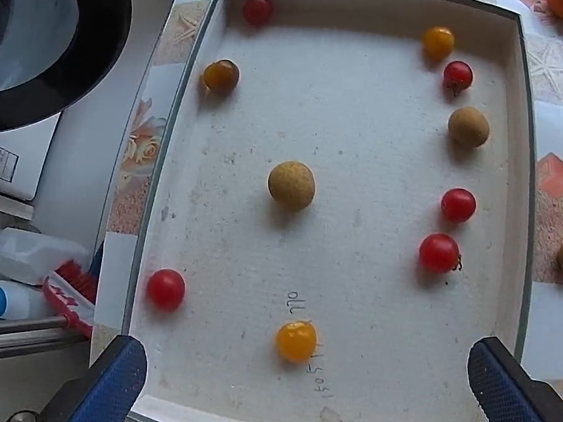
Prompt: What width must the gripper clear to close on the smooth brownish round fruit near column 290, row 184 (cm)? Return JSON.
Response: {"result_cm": 2.7}

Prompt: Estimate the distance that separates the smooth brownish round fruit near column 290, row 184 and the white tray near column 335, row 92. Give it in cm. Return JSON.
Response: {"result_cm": 7.7}

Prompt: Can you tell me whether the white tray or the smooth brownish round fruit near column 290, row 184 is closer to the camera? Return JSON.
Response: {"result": "smooth brownish round fruit"}

